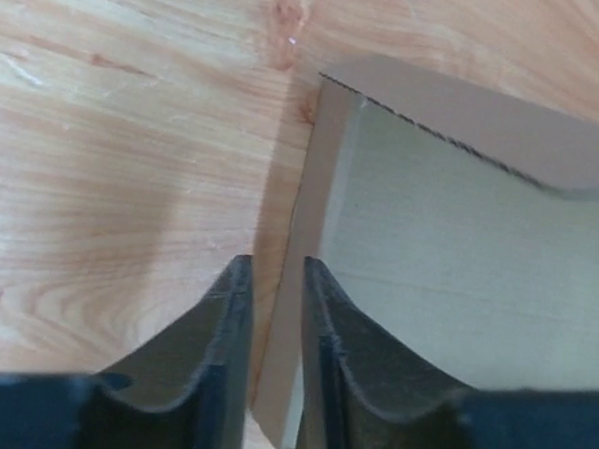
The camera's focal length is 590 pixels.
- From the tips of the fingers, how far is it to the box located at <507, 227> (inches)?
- My estimate: 5.9 inches.
